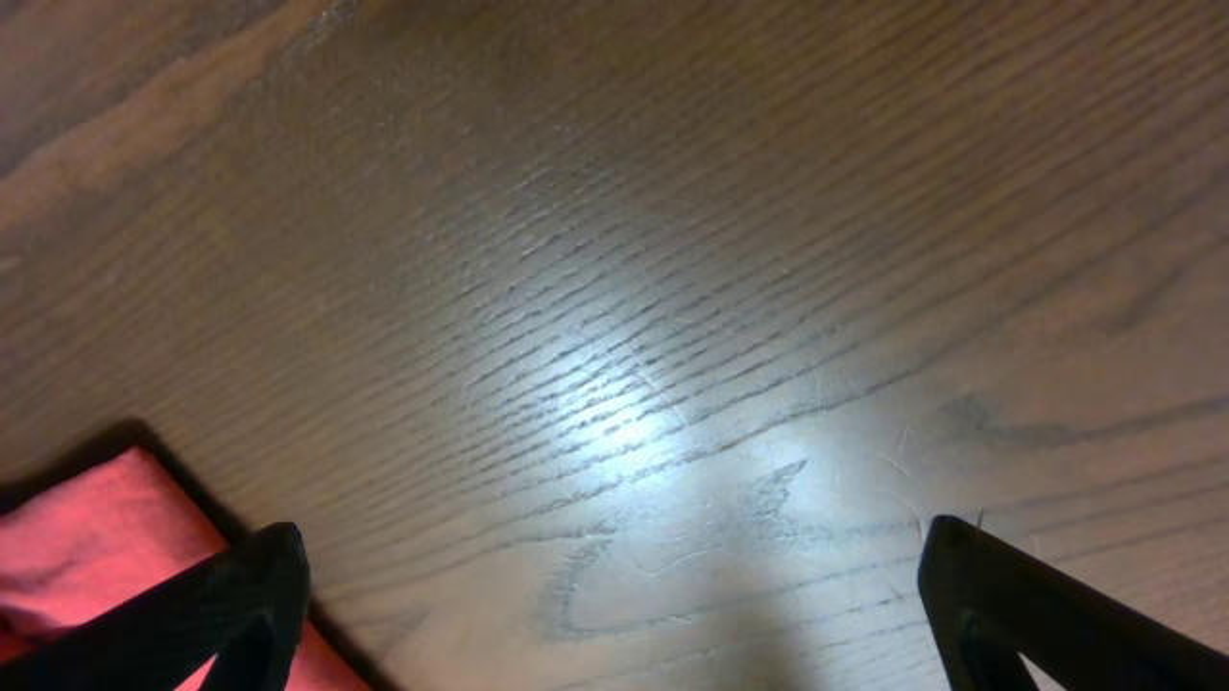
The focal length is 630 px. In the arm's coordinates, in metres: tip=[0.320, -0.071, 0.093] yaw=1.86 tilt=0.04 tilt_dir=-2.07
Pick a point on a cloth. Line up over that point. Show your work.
Cloth: at (112, 530)
Spot straight below the gripper: (620, 323)
Offset right in the image ≈ -0.183 m
Offset up in the image ≈ -0.082 m
Image right, in the arm's axes = (cos(yaw), sin(yaw)) = (cos(1.86), sin(1.86)) = (-0.285, 0.958)
Image up, in the arm's axes = (-sin(yaw), cos(yaw)) = (-0.958, -0.285)
Move = offset right · image right + offset up · image up = -0.183 · (-0.285, 0.958) + (-0.082) · (-0.958, -0.285) = (0.131, -0.152) m
New position = tip + move = (0.320, -0.071) + (0.131, -0.152) = (0.451, -0.223) m
Distance to move = √(0.131² + (-0.152)²) = 0.201 m
Already lined up (within 0.02 m)? 0.201 ≥ 0.02, so no
